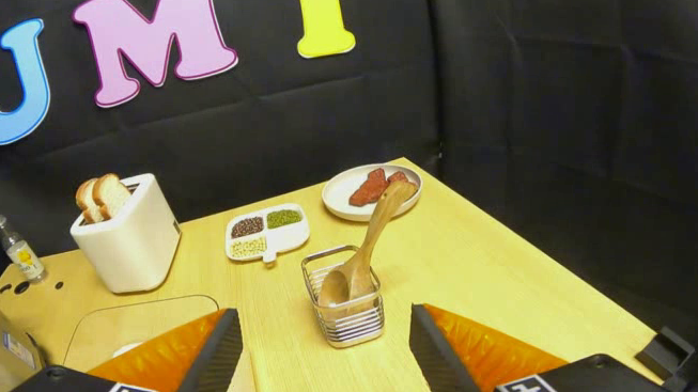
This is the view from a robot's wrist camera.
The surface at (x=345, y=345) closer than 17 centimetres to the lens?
no
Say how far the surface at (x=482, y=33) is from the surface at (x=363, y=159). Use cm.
roughly 56.9 centimetres
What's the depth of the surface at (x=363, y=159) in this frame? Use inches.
40.2 inches or so.
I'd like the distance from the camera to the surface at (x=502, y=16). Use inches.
Roughly 30.7 inches from the viewpoint.
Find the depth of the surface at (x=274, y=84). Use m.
Roughly 0.803 metres.
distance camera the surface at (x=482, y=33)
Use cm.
Depth: 85.1 centimetres.
